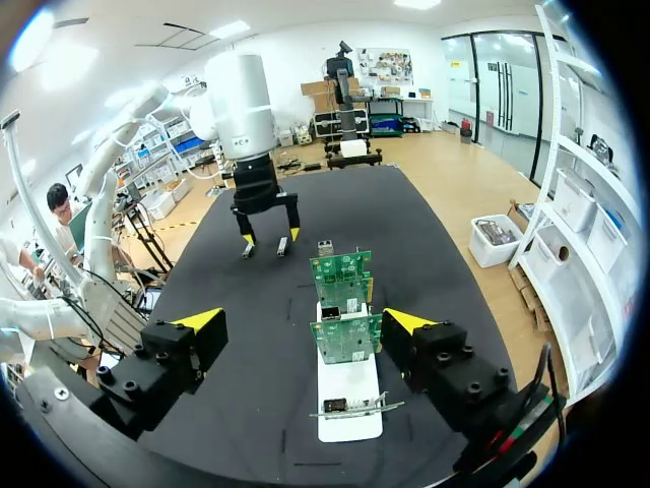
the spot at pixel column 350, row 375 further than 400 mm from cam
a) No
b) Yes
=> a) No
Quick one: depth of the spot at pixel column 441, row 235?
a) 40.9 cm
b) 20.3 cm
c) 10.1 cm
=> a) 40.9 cm
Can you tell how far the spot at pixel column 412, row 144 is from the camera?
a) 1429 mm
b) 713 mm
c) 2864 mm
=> c) 2864 mm
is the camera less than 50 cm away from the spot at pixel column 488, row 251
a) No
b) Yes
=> a) No
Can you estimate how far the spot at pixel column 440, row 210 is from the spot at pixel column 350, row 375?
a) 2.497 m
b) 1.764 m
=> b) 1.764 m
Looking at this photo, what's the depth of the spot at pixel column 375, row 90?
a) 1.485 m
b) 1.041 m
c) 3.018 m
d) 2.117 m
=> c) 3.018 m
